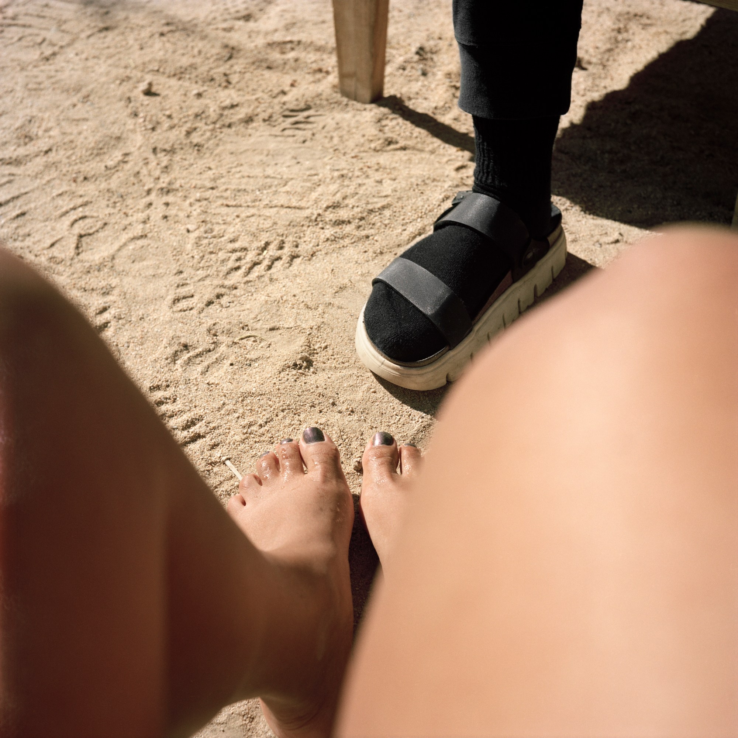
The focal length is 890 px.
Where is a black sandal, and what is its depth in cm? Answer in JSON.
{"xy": [448, 303], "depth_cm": 82.8}
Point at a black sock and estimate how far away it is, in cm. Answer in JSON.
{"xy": [468, 248], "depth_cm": 85.4}
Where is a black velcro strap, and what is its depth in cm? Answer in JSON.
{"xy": [489, 223], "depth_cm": 85.9}
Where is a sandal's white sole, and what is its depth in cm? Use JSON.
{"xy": [477, 333], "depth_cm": 85.5}
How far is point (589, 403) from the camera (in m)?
0.400
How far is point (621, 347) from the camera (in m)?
0.403
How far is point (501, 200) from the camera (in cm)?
87.8
